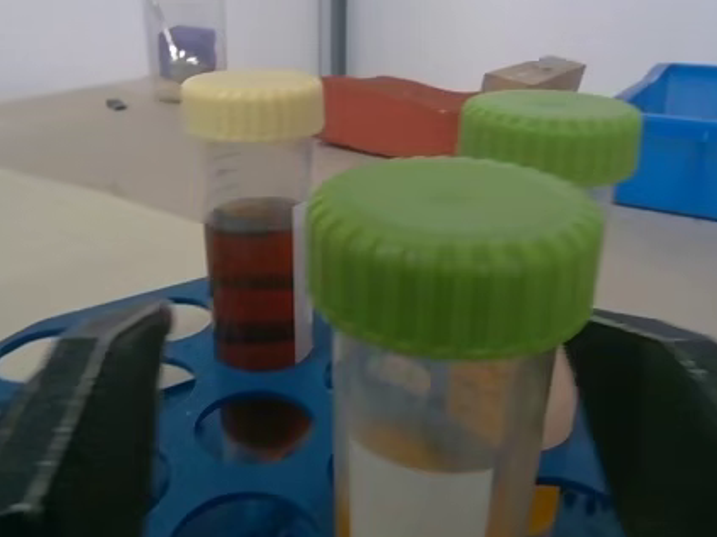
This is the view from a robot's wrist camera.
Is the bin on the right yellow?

No, the bin on the right is blue.

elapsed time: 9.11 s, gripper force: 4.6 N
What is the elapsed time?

The elapsed time is 9.11 s.

From the camera's point of view, which is nearer: the spot at pixel (678, 92) or the spot at pixel (504, 515)?

The spot at pixel (504, 515) is in front.

distance camera the spot at pixel (82, 397)

Approximately 6.4 cm.

Please estimate how far the cream-capped tube near (255, 234) lies from the spot at pixel (504, 515).

I get 9.6 cm.

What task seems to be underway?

Handling capped tubes in a rack

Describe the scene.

Three capped plastic tubes, two with green lids and one with a cream lid, are seen close up between dark gripper fingers. A blue rack with round holes sits below them on a pale table. Behind are a red object, a small brown box, a blue bin and a clear container.

